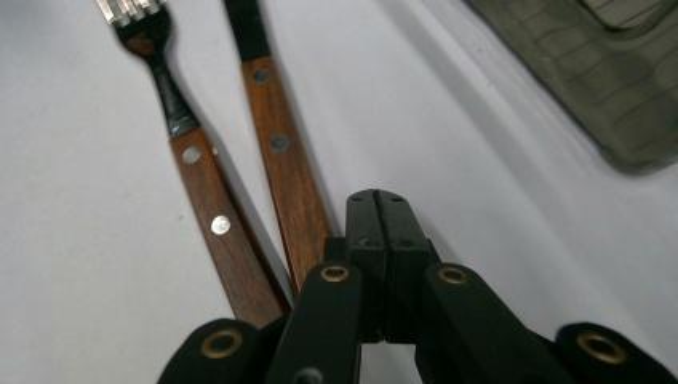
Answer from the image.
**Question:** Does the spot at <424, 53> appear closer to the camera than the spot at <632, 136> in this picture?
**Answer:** No.

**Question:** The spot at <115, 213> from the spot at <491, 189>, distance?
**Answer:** 13 cm.

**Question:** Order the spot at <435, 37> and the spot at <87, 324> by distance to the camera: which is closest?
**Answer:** The spot at <87, 324>.

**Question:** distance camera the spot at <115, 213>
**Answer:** 12 cm.

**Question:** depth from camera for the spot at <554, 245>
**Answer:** 11 cm.

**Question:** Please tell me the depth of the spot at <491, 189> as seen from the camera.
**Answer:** 11 cm.

